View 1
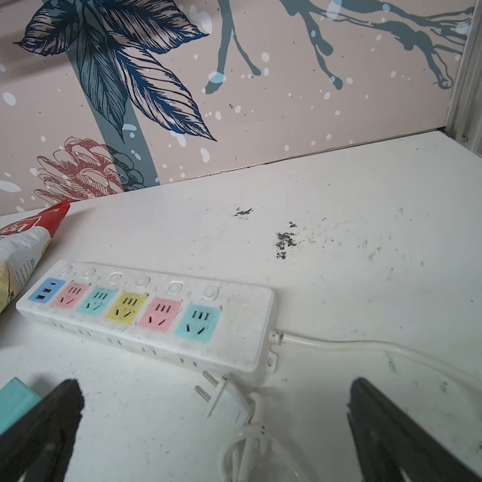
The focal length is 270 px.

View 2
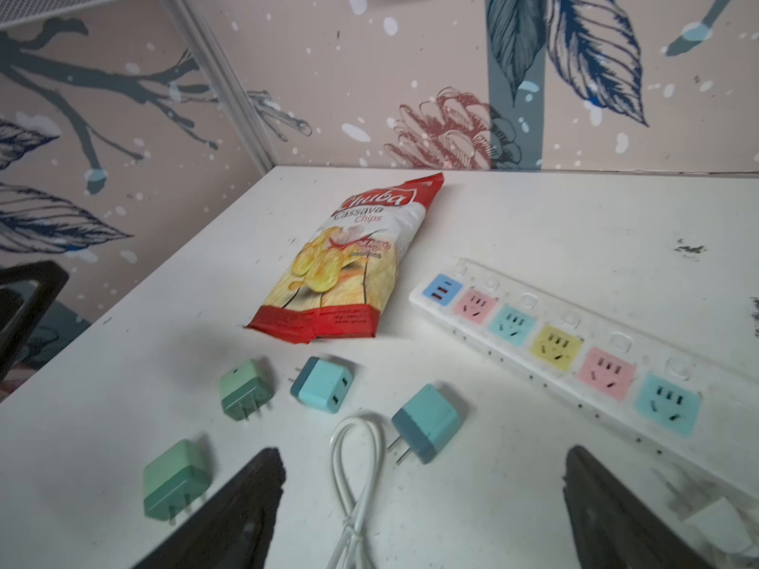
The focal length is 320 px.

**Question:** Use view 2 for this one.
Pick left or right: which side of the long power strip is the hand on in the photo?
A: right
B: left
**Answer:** B

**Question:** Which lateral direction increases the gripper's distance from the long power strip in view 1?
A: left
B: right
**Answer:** B

